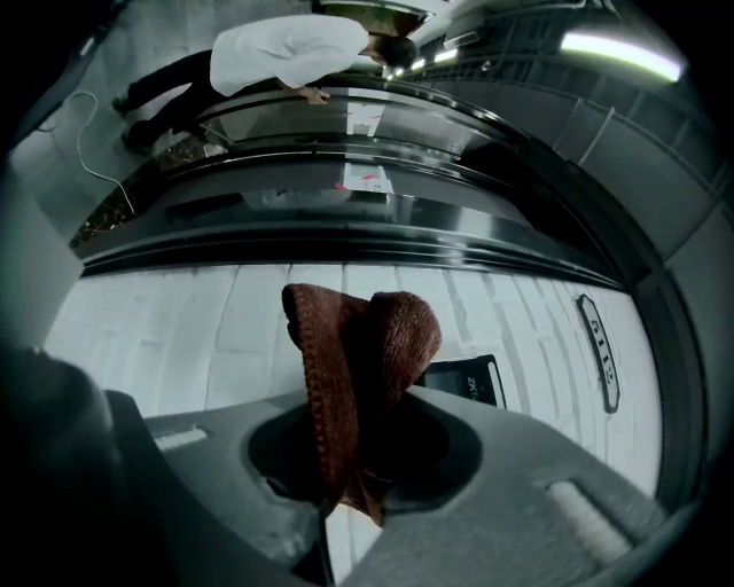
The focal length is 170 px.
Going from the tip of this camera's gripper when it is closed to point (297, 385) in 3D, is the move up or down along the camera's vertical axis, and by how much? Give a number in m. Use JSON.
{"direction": "down", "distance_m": 0.025}

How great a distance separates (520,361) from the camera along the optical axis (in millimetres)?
160

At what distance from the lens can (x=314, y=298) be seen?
84 millimetres

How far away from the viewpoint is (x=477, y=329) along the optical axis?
17.6 centimetres

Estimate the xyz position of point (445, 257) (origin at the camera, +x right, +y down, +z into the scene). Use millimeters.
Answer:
(97, -43, 206)

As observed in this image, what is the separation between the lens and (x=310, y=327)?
0.07m

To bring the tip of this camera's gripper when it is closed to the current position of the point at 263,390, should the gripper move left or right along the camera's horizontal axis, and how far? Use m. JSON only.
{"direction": "left", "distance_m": 0.080}

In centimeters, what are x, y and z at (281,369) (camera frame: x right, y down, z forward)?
(-7.3, 6.7, 13.1)

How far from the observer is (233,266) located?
0.18 meters

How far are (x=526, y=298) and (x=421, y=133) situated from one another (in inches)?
80.14

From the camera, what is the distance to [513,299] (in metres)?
0.20

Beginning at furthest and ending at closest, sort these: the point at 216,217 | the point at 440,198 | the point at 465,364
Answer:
1. the point at 440,198
2. the point at 216,217
3. the point at 465,364

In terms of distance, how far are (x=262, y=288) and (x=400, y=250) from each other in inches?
6.30

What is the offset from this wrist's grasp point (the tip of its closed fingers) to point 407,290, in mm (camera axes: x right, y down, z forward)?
(51, -54, 83)

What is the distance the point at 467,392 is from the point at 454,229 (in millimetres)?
177

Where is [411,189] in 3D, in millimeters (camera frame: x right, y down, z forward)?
(203, -480, 738)

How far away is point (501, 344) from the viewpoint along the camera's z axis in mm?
169

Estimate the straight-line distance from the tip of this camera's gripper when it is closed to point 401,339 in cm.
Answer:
5.0

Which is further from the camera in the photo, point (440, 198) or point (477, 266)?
point (440, 198)

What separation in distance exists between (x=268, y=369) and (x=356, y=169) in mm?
987

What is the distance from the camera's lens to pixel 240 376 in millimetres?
121

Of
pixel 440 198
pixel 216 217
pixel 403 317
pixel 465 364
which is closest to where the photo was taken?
pixel 403 317

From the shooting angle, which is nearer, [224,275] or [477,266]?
[224,275]

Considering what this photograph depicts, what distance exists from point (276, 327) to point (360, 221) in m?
0.14

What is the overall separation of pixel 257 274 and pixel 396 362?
0.18 m

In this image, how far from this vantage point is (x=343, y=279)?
0.19 m

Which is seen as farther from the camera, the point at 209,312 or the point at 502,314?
the point at 502,314
